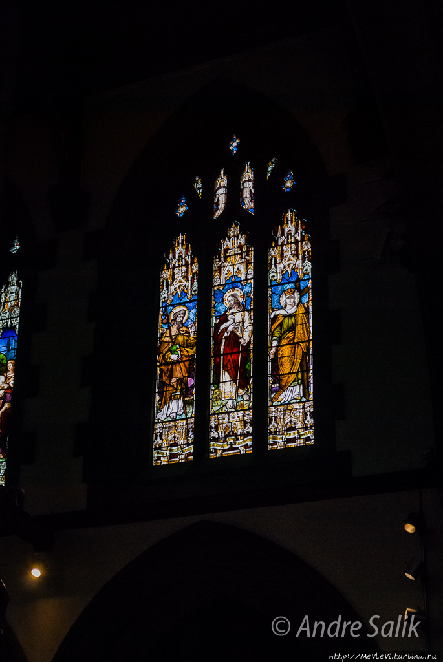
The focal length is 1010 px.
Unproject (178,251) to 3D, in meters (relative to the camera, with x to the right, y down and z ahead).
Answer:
(-0.39, -0.71, 9.05)

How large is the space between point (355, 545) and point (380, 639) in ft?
2.14

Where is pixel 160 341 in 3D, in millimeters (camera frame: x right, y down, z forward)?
(-523, 92, 8703)

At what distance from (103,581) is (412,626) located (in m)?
2.32

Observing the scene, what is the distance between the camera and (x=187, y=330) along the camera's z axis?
8617 millimetres

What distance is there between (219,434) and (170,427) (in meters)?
0.45

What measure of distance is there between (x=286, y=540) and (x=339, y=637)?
0.76 meters

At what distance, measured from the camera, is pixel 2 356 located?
360 inches

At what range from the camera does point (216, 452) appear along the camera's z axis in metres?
8.00

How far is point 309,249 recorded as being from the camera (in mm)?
8484

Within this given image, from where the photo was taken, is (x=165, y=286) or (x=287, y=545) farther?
(x=165, y=286)

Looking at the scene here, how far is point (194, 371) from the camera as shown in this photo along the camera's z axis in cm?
840

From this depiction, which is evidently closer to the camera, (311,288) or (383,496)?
(383,496)

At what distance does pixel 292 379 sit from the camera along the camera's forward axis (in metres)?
8.02

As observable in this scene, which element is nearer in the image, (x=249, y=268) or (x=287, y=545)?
(x=287, y=545)

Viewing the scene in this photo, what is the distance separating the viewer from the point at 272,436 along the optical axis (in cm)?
785

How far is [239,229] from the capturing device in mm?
8844

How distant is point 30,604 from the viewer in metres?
7.64

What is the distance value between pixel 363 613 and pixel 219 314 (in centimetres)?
289

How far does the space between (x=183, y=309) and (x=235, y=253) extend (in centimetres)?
66

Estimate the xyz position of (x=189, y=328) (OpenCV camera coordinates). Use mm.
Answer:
(-275, -19, 8617)
